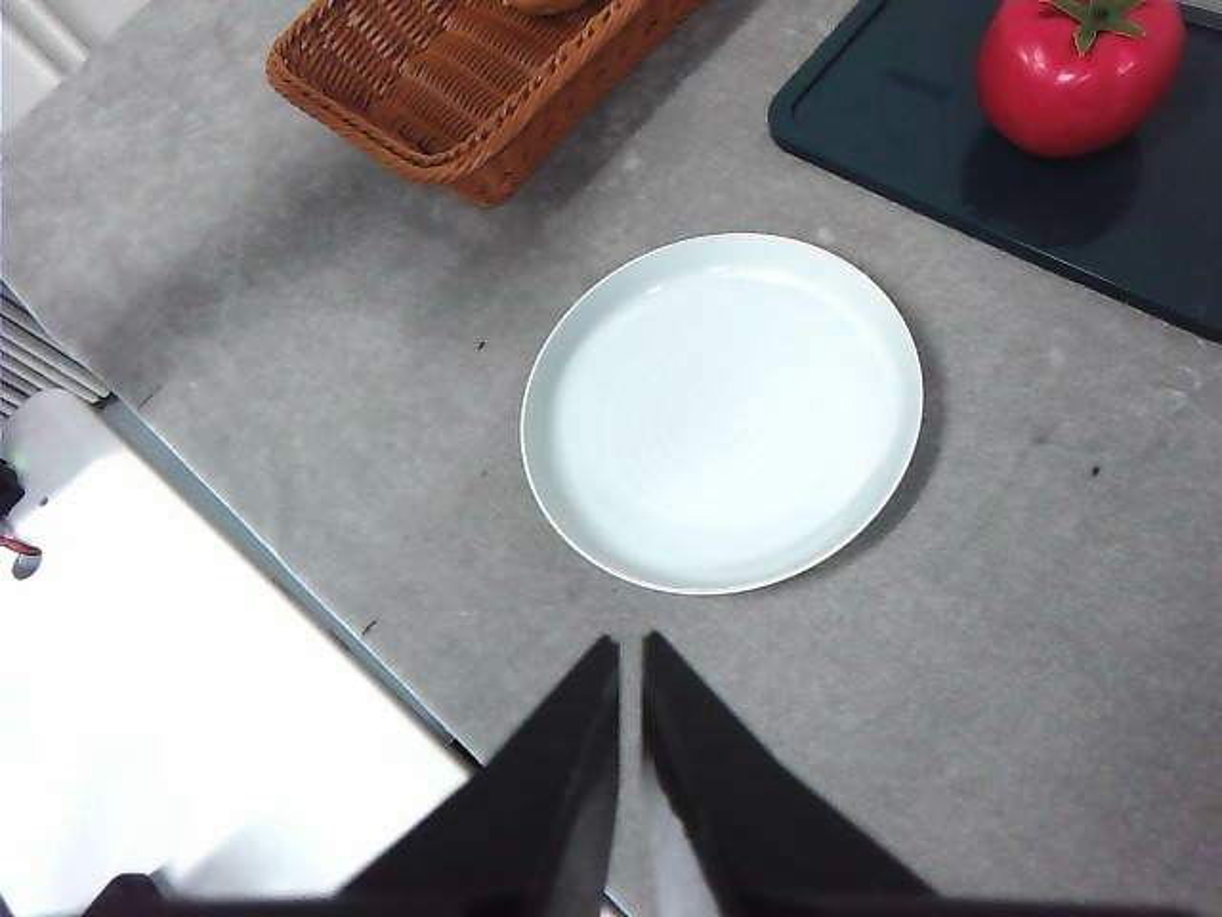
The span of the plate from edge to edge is eighteen centimetres.
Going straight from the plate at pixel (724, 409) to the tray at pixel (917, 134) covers eighteen centimetres.
